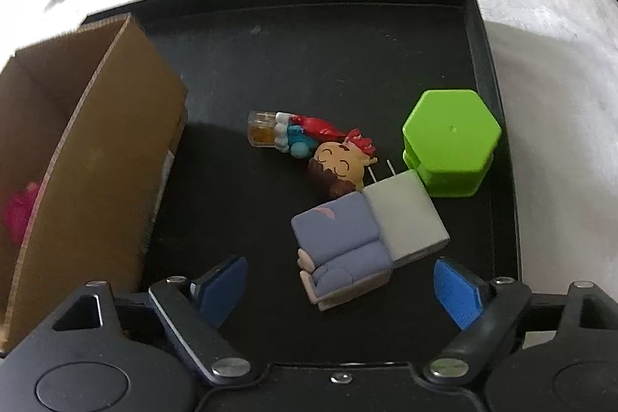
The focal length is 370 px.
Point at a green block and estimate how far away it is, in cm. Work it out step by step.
Position in the image: (450, 132)
Edges: (404, 144), (497, 142)
Span in the image = sqrt((497 - 404)^2 + (144 - 142)^2) = 93 px
True span ≈ 4.9 cm
Distance from the camera = focal length * true span / span in the image = 370 * 4.9 / 93 = 19.5 cm
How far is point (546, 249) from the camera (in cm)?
19.0
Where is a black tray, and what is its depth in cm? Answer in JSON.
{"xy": [343, 49], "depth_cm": 28.6}
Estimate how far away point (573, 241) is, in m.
0.189
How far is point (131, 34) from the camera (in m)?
0.187
